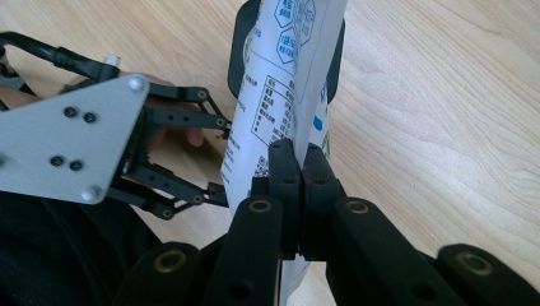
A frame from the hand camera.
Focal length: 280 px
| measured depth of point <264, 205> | 3.0 inches |
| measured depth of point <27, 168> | 4.5 inches |
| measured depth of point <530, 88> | 9.5 inches |
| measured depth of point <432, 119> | 9.8 inches |
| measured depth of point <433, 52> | 9.8 inches |
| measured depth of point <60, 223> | 11.0 inches |
